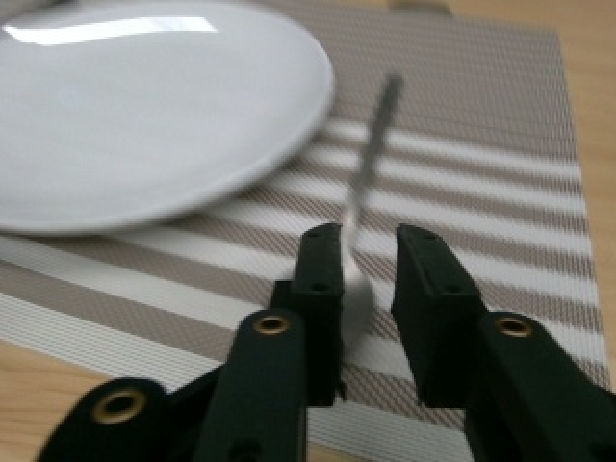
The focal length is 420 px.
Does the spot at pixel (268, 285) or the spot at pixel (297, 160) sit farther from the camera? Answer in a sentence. The spot at pixel (297, 160) is deeper.
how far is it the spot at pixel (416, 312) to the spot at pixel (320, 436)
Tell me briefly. 5.8 cm
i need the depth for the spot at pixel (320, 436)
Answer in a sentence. The spot at pixel (320, 436) sits about 11.7 cm away.
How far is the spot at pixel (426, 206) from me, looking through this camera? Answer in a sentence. I'd estimate 17.0 cm.
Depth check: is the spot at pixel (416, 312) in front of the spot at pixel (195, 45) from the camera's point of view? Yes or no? yes
